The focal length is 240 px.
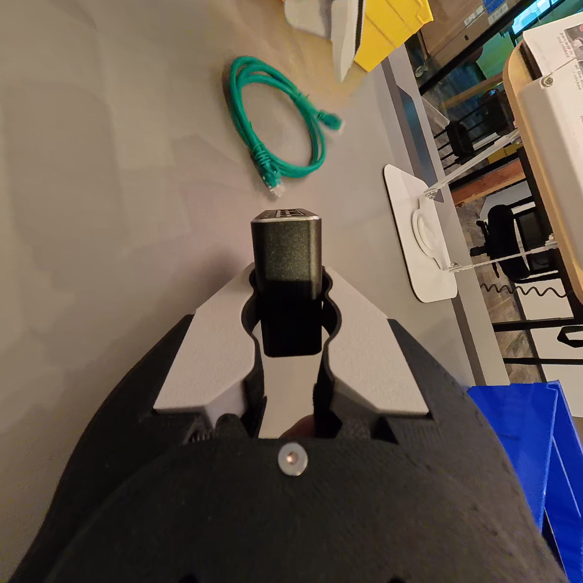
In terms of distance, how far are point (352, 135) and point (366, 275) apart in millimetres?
210

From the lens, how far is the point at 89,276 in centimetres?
13.4

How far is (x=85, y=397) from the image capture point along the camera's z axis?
0.123 metres

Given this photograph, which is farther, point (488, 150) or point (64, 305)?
point (488, 150)

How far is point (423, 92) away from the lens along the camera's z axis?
5.041 feet

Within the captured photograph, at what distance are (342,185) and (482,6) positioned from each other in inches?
150.52

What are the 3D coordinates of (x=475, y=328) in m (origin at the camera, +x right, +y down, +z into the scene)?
(0.359, 0.072, 0.476)

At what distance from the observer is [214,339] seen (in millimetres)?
83

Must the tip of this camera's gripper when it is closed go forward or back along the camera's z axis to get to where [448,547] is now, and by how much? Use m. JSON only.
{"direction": "back", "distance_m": 0.113}

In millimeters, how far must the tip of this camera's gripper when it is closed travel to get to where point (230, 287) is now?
53

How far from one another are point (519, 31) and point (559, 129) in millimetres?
6213

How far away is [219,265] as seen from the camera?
182 mm

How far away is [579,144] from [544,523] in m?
0.397

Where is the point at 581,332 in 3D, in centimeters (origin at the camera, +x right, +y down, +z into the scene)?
(195.1, 27.7, 164.5)

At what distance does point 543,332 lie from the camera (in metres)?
3.397

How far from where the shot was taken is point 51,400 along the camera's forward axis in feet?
0.378

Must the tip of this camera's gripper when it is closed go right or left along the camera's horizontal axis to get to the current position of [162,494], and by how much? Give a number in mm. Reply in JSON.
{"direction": "left", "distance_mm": 24}

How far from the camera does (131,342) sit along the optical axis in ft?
0.456

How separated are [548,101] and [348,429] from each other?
0.392 m

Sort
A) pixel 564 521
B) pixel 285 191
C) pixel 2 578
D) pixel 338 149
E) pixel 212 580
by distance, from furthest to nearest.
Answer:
pixel 564 521 > pixel 338 149 > pixel 285 191 > pixel 2 578 > pixel 212 580

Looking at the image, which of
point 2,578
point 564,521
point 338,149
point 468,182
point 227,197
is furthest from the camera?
point 468,182

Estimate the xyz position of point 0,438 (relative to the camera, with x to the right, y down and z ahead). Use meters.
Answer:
(-0.123, 0.062, 0.104)

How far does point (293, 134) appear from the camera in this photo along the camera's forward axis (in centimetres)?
26.8

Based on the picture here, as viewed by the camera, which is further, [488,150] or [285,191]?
[488,150]

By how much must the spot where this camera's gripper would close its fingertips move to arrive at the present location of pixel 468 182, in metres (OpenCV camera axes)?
(1.205, -0.728, 1.517)

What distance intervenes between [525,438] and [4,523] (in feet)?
1.280

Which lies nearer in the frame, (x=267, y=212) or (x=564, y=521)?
(x=267, y=212)
